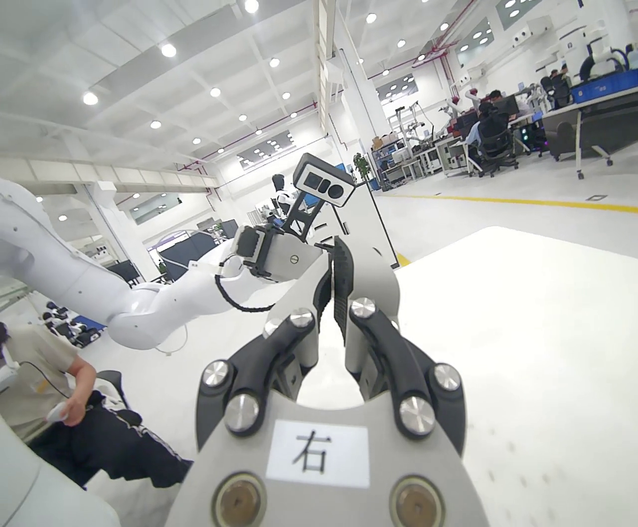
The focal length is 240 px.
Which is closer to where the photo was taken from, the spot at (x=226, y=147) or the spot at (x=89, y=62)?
the spot at (x=89, y=62)

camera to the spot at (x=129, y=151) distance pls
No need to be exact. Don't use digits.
four hundred sixty-three centimetres

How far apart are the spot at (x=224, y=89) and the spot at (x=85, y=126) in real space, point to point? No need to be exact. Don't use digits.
two hundred fifty-two centimetres

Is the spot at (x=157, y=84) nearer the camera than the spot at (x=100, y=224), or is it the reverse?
the spot at (x=157, y=84)

